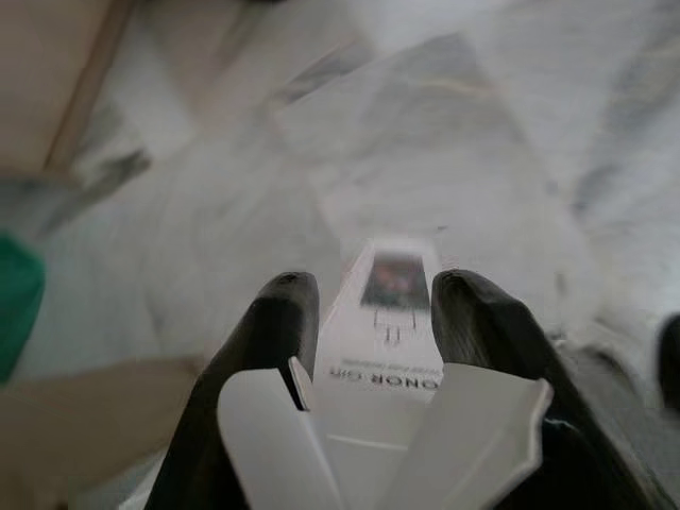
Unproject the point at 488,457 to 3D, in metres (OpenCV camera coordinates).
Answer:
(0.021, 0.030, 0.063)

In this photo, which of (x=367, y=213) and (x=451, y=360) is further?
(x=367, y=213)

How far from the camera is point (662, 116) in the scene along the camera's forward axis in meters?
0.56

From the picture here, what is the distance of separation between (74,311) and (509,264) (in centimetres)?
80.3

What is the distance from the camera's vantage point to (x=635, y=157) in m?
0.57

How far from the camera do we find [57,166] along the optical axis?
826mm

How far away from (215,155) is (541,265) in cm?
56.5

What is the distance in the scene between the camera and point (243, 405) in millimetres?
71

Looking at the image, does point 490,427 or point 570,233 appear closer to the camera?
point 490,427

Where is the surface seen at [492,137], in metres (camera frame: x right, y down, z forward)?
(0.209, -0.162, 0.608)

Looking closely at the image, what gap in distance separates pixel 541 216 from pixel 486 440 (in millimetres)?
591

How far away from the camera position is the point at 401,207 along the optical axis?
642 millimetres

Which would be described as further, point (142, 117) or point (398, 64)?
point (142, 117)

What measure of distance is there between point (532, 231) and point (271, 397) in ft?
1.96

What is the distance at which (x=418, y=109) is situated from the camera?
2.076 ft

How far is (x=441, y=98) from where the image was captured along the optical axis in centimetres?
62.4

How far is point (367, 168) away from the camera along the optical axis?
25.77 inches
